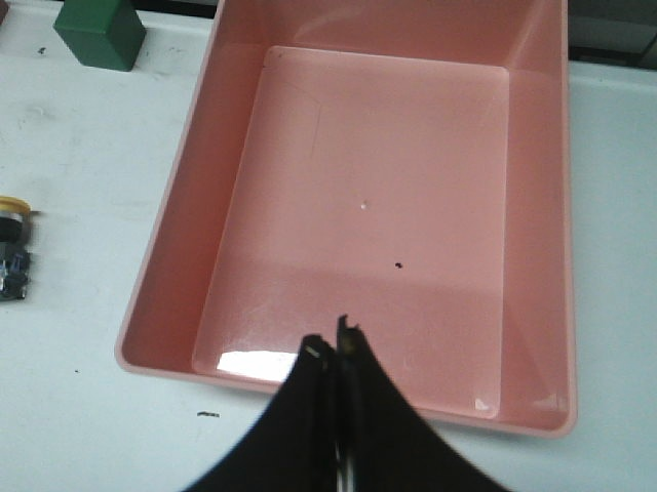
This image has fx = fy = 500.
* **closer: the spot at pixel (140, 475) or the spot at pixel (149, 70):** The spot at pixel (140, 475).
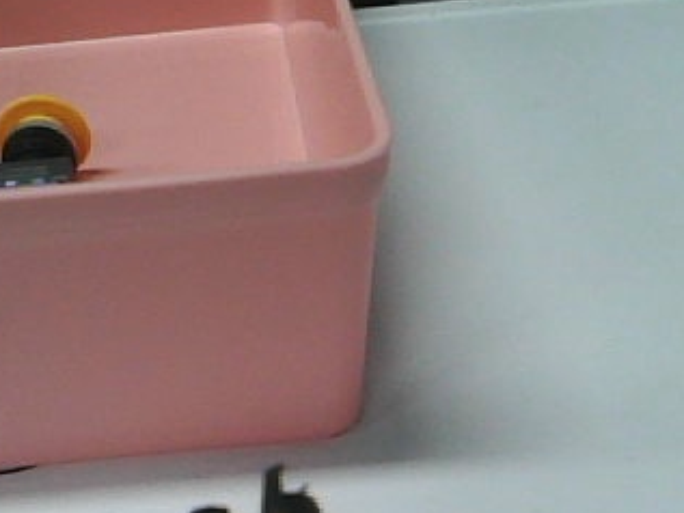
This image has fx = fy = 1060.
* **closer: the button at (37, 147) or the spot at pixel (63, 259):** The spot at pixel (63, 259).
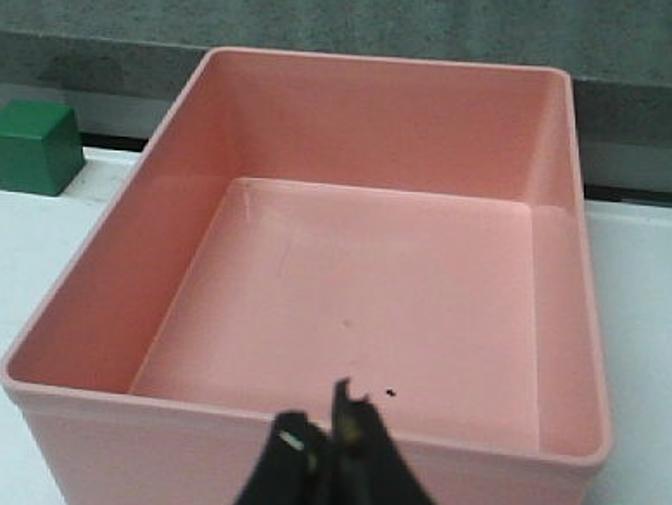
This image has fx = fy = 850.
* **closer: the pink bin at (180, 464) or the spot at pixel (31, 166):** The pink bin at (180, 464).
